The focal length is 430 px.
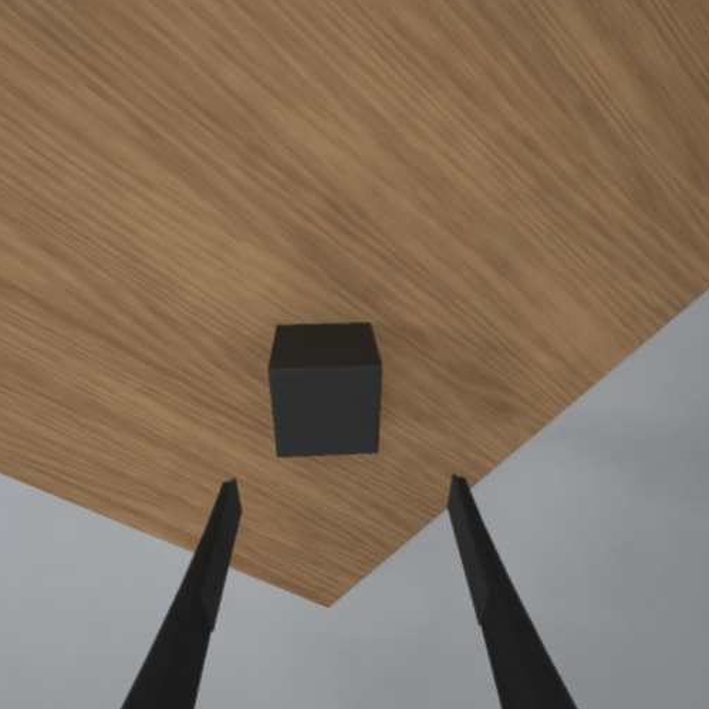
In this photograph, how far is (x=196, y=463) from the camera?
8.61 inches

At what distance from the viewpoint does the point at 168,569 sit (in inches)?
10.08

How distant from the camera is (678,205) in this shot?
0.176 m

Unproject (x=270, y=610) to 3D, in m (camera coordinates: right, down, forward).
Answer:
(-0.056, 0.169, 0.282)

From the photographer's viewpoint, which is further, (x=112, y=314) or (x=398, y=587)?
(x=398, y=587)

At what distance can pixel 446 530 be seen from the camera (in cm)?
25.9

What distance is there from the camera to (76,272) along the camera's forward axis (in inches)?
6.66

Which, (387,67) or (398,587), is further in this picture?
(398,587)

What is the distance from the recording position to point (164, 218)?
16.3 centimetres

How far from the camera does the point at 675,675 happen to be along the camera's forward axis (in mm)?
366

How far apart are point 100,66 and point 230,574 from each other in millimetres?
260

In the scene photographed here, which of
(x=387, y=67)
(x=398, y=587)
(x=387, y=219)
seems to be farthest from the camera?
(x=398, y=587)

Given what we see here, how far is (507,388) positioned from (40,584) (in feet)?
0.960

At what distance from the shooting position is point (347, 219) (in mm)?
168

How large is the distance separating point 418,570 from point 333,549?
61mm

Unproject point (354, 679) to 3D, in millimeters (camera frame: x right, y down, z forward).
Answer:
(0, 253, 331)

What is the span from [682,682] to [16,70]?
593 mm
